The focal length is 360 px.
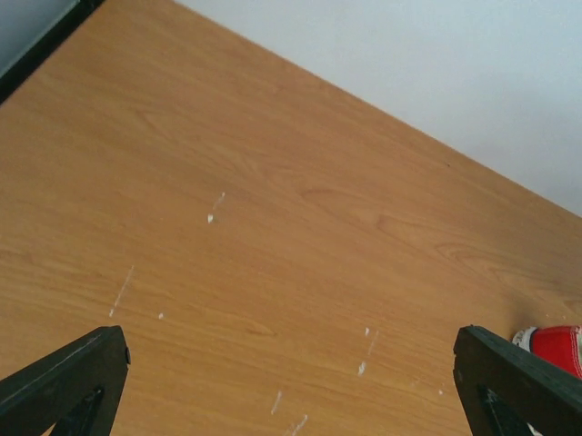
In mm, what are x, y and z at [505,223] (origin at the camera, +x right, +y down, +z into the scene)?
(339, 6, 549)

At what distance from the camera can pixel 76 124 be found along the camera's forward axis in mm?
354

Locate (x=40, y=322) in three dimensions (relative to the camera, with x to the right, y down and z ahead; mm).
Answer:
(-195, 81, 277)

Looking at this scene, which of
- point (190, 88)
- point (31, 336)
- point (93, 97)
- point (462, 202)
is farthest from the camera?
point (462, 202)

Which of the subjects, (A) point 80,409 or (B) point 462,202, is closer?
(A) point 80,409

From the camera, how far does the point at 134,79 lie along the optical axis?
402 mm

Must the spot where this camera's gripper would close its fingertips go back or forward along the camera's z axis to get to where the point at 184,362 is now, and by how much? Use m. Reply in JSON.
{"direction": "forward", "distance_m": 0.209}

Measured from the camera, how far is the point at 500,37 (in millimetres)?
418

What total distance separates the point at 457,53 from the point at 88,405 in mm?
517

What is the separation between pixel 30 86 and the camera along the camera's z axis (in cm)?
35.2

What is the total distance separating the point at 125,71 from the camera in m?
0.402

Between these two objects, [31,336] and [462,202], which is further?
[462,202]

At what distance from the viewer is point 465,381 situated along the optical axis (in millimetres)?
89

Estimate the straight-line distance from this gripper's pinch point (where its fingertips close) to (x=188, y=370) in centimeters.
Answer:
24.4

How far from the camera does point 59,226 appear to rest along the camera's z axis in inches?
12.22

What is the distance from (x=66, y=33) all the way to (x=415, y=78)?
44.7 cm

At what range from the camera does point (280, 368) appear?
333 millimetres

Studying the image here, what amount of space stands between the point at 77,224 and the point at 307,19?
0.369 metres

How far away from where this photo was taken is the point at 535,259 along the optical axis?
1.775 feet

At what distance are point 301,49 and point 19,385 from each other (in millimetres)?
515

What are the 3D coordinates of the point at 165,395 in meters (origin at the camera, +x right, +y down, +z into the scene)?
(-0.100, 0.144, 0.289)

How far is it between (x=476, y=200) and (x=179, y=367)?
18.87 inches

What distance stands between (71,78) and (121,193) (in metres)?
0.144

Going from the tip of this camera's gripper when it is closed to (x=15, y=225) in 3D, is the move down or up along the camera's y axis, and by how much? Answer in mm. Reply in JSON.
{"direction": "up", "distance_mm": 29}

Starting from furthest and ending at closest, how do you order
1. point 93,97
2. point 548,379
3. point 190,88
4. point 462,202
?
point 462,202 > point 190,88 > point 93,97 > point 548,379

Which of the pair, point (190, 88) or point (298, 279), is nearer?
point (298, 279)

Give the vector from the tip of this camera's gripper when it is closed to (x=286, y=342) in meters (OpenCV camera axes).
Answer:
(-0.001, 0.085, 0.250)
